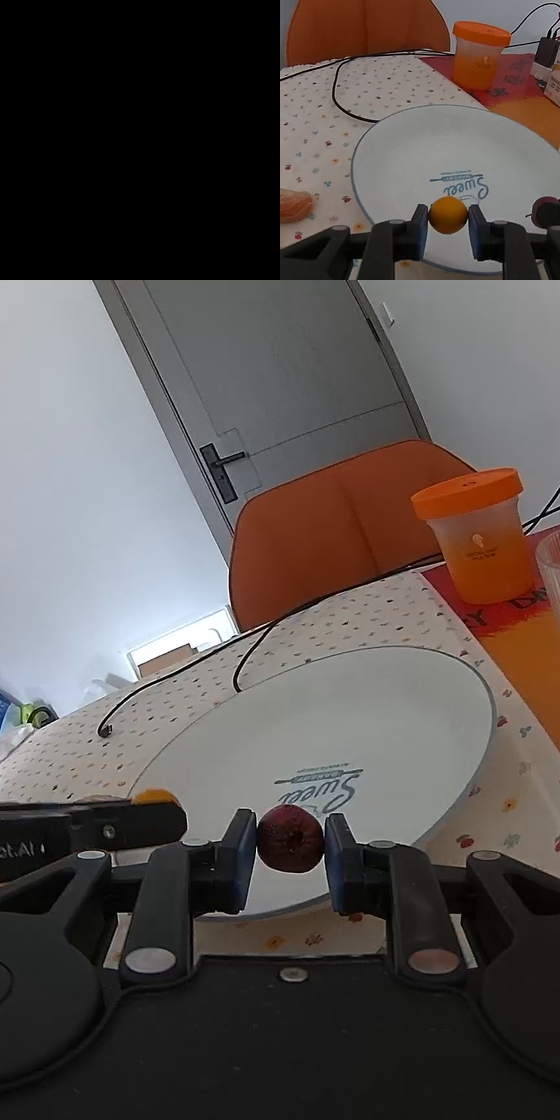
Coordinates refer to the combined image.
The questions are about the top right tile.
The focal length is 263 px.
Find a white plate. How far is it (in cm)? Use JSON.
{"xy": [418, 138], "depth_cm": 27.9}
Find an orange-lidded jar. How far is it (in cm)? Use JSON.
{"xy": [480, 59], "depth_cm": 42.5}
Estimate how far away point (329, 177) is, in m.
0.237
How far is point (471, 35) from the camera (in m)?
0.397
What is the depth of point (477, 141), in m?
0.298
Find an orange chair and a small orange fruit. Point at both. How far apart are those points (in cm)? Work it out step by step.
Orange chair: pixel (365, 19), depth ≈ 66.0 cm
Small orange fruit: pixel (448, 215), depth ≈ 13.3 cm
Offset in the image plane ≈ 47.2 cm
Depth offset = 66.0 - 13.3 = 52.7 cm
Straight-line distance = sqrt(offset in the image plane^2 + depth offset^2) = sqrt(47.2^2 + 52.7^2) = 70.7 cm
